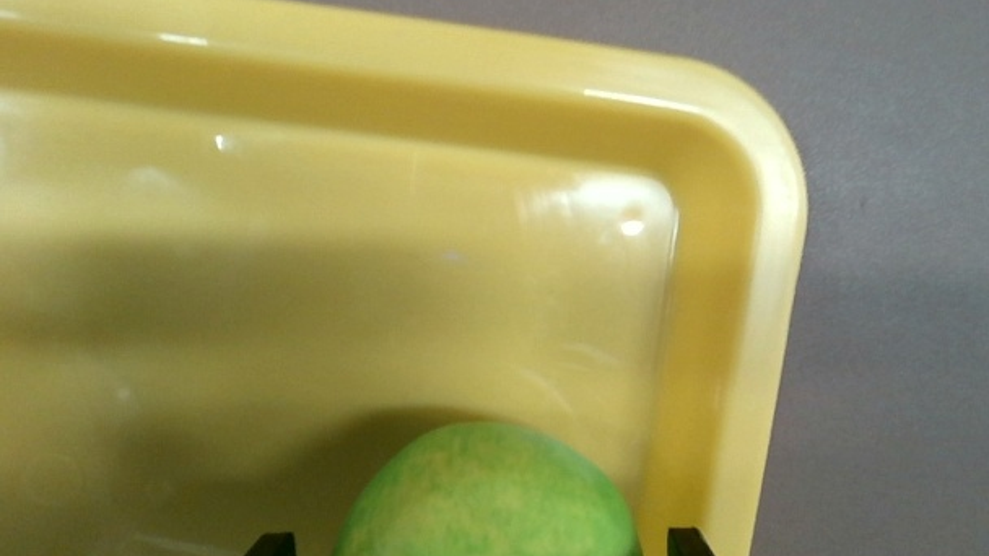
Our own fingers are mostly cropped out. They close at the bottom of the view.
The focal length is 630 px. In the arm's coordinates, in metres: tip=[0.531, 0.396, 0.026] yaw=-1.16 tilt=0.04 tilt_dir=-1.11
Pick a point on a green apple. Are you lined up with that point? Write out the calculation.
Green apple: pixel (483, 524)
Where the gripper would land: (482, 542)
Gap right in the image ≈ 0.001 m
Gap up in the image ≈ 0.020 m
Image right, in the arm's axes = (cos(yaw), sin(yaw)) = (cos(-1.16), sin(-1.16)) = (0.399, -0.917)
Image up, in the arm's axes = (-sin(yaw), cos(yaw)) = (0.917, 0.399)
Move = gap right × image right + gap up × image up = 0.001 × (0.399, -0.917) + 0.020 × (0.917, 0.399) = (0.019, 0.007) m
Target = tip + move = (0.531, 0.396) + (0.019, 0.007) = (0.550, 0.403) m
Length of the move = √(0.019² + 0.007²) = 0.02025 m
Lined up (within 0.02 m)? 0.02025 ≥ 0.02, so no
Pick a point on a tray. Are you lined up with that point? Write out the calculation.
Tray: pixel (326, 246)
Where the gripper would land: (482, 542)
Gap right in the image ≈ -0.042 m
Gap up in the image ≈ 0.076 m
Image right, in the arm's axes = (cos(yaw), sin(yaw)) = (cos(-1.16), sin(-1.16)) = (0.399, -0.917)
Image up, in the arm's axes = (-sin(yaw), cos(yaw)) = (0.917, 0.399)
Move = gap right × image right + gap up × image up = -0.042 × (0.399, -0.917) + 0.076 × (0.917, 0.399) = (0.053, 0.069) m
Target = tip + move = (0.531, 0.396) + (0.053, 0.069) = (0.584, 0.465) m
Length of the move = √(0.053² + 0.069²) = 0.087 m
Lined up (within 0.02 m)? 0.087 ≥ 0.02, so no
